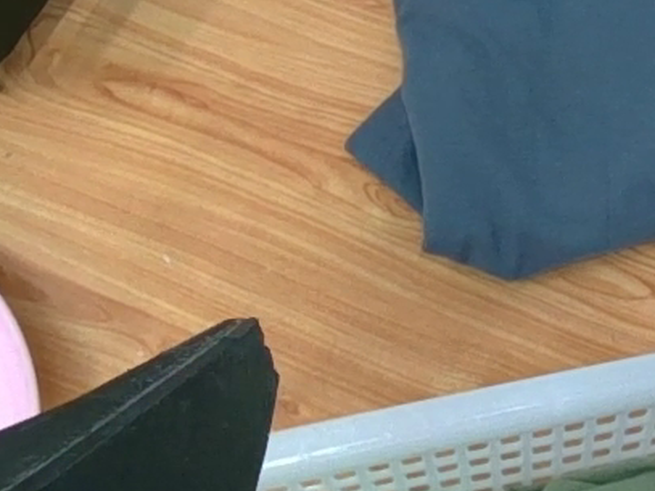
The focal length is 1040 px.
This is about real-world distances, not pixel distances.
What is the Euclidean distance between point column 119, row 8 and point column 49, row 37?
3.3 centimeters
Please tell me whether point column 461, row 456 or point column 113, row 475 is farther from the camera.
point column 461, row 456
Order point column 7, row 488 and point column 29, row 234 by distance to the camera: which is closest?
point column 7, row 488
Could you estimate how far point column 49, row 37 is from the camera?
49.8 centimeters
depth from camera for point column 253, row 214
45.8 centimeters
